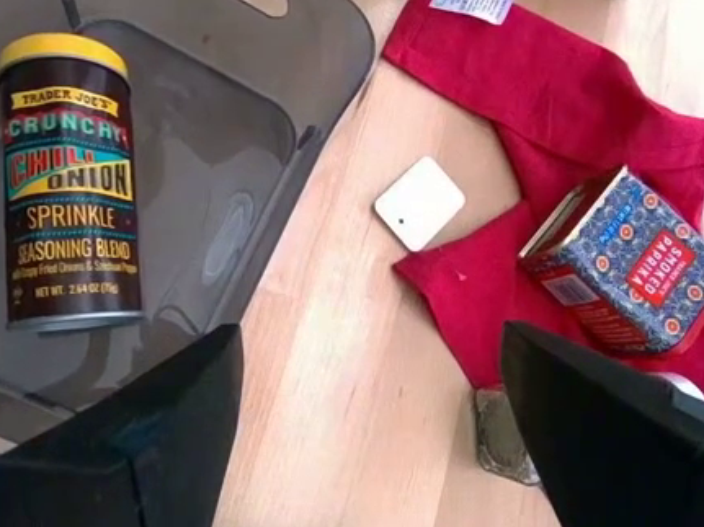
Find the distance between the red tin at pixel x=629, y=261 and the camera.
Approximately 27.1 centimetres
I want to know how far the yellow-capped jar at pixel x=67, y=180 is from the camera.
Approximately 18.4 centimetres
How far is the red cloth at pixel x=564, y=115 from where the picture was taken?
Approximately 32.0 centimetres
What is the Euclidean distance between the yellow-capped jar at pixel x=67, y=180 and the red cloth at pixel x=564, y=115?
Approximately 27.2 centimetres
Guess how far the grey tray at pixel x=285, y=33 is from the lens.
Approximately 28.9 centimetres
